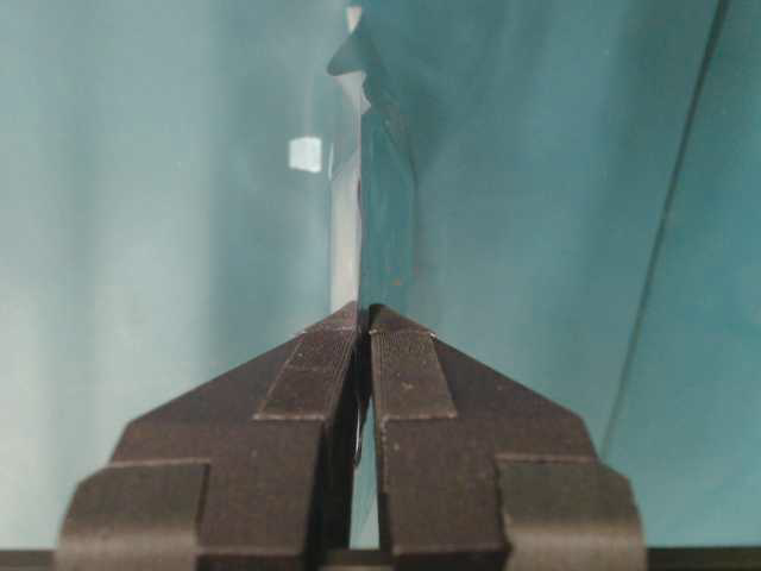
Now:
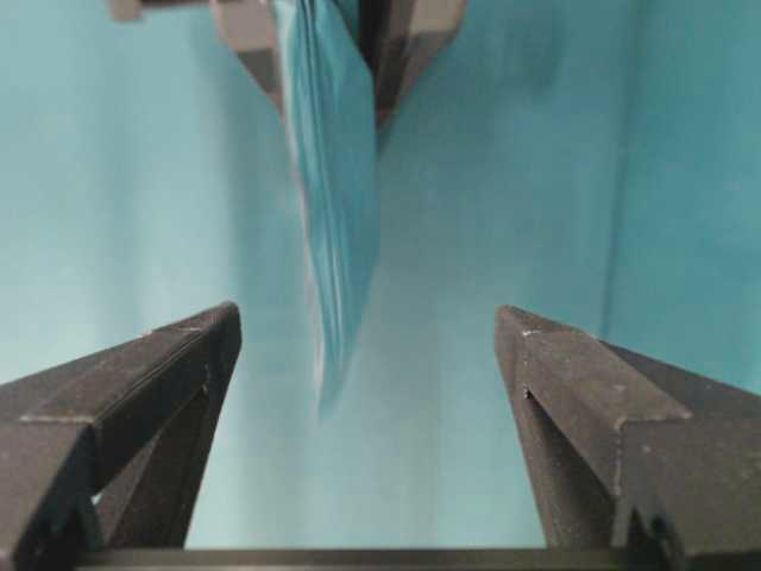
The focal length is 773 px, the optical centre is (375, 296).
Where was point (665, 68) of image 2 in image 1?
[737, 134]
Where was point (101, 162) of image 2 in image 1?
[56, 192]
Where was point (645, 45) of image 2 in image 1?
[719, 107]
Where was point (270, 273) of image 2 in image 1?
[253, 330]
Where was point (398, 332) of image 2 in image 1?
hidden
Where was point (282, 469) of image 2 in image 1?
hidden
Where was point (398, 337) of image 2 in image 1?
hidden
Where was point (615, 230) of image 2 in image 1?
[651, 307]
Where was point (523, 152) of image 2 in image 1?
[563, 216]
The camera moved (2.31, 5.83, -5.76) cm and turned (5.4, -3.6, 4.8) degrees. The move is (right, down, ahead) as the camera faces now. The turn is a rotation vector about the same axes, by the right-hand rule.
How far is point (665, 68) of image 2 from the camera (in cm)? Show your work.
Same point in image 1: (737, 134)
Lens distortion: small
Without the rotation = (737, 134) rotated by (-5.4, 3.6, -4.8) degrees = (779, 173)
Disparity in x = 779 − 665 = 114 px
Pixels from centre = 779 − 375 = 404 px
Depth = (focal length × move right − pixels from centre × move ahead) / disparity = (773 × 2.31 − 404 × (-5.76)) / 114 = (1785.63 − (-2327.04)) / 114 = 4112.67 / 114 = 36.1 cm
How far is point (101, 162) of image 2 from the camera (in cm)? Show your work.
Same point in image 1: (56, 192)
Lens distortion: small
Without the rotation = (56, 192) rotated by (-5.4, 3.6, -4.8) degrees = (109, 291)
Disparity in y = 291 − 162 = 129 px
Pixels from centre = 291 − 296 = -5 px
Depth = (focal length × move down − pixels from centre × move ahead) / disparity = (773 × 5.83 − (-5) × (-5.76)) / 129 = (4506.59 − 28.8) / 129 = 4477.79 / 129 = 34.7 cm
